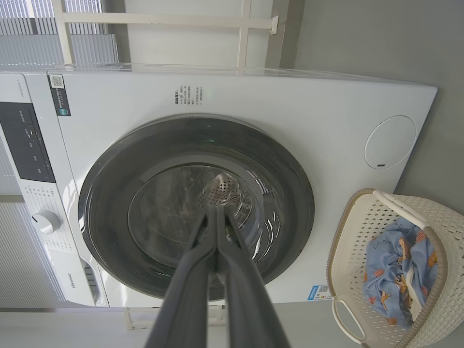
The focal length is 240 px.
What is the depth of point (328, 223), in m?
0.519
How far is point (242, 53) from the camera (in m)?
1.055
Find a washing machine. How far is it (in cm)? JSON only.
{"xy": [142, 143], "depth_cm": 39.0}
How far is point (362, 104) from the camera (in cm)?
39.9
